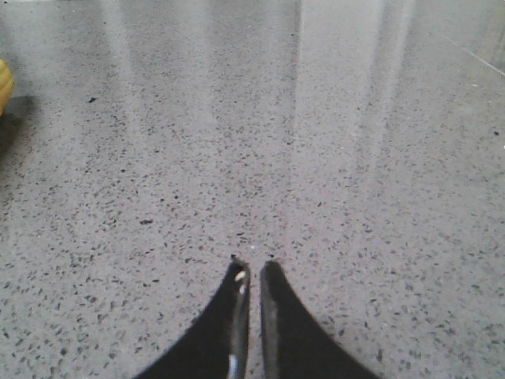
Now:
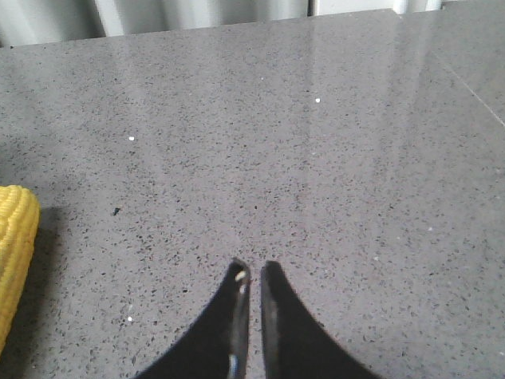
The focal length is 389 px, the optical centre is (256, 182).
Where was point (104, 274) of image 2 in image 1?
[74, 138]
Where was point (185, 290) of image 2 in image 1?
[158, 150]
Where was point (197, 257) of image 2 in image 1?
[173, 130]
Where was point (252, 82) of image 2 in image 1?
[239, 29]
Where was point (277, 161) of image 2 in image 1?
[259, 75]
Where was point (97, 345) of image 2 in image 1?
[59, 183]
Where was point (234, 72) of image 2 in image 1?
[222, 23]
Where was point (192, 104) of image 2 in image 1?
[179, 39]
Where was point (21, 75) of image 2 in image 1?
[11, 18]
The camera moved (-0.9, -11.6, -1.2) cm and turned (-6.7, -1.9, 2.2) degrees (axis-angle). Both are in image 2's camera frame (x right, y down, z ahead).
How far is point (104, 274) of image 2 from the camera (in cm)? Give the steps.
Match in image 1: (74, 138)
Lens distortion: small
Without the rotation = (74, 138) rotated by (6.7, 1.9, -2.2) degrees = (84, 99)
Shift in y = 99 − 274 = -175 px
Pixels from centre = 99 − 182 = -83 px
Depth = (focal length × move down − pixels from centre × move ahead) / shift = (389 × (-11.6) − (-83) × (-1.2)) / (-175) = (-4512.4 − 99.6) / (-175) = -4612 / (-175) = 26.4 cm
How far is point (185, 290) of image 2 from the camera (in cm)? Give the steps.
Match in image 1: (158, 150)
Lens distortion: small
Without the rotation = (158, 150) rotated by (6.7, 1.9, -2.2) degrees = (168, 108)
Shift in y = 108 − 290 = -182 px
Pixels from centre = 108 − 182 = -74 px
Depth = (focal length × move down − pixels from centre × move ahead) / shift = (389 × (-11.6) − (-74) × (-1.2)) / (-182) = (-4512.4 − 88.8) / (-182) = -4601.2 / (-182) = 25.3 cm
